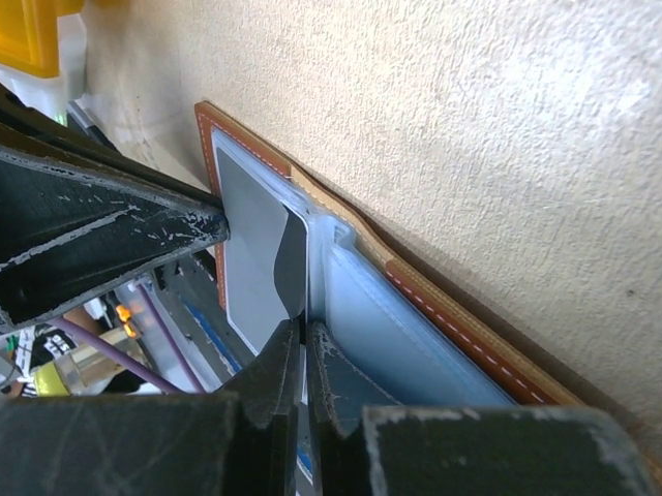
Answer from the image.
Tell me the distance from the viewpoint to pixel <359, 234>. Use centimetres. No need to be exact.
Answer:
11 cm.
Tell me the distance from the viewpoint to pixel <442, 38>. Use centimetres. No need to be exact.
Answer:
7 cm.
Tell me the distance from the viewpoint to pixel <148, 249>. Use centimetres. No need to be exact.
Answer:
16 cm.
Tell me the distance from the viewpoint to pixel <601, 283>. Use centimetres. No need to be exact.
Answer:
7 cm.
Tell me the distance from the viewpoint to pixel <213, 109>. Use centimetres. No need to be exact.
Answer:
15 cm.
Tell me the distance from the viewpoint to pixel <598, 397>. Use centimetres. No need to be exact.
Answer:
8 cm.
